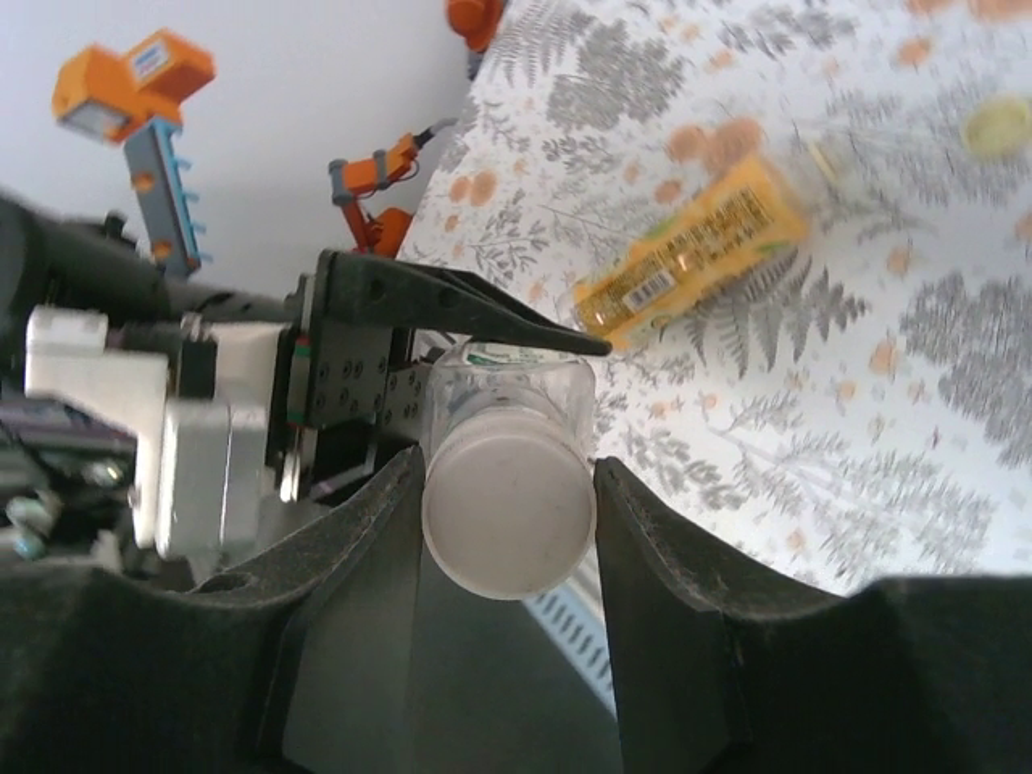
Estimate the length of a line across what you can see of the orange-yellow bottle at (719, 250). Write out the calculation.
Actual span ≈ 5.6 cm
Edge pixels: (686, 206), (738, 276)
Apparent span = √((738 - 686)² + (276 - 206)²) = 87 px
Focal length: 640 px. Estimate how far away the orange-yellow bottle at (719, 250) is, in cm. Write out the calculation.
Distance from the camera = focal length × actual span / apparent span = 640 × 5.6 / 87 = 41.2 cm
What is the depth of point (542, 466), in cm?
13.5
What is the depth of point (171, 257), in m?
0.68
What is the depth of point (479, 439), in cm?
13.4
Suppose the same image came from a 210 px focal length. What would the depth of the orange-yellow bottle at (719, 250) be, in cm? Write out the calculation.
Distance from the camera = focal length × actual span / apparent span = 210 × 5.6 / 87 = 13.5 cm
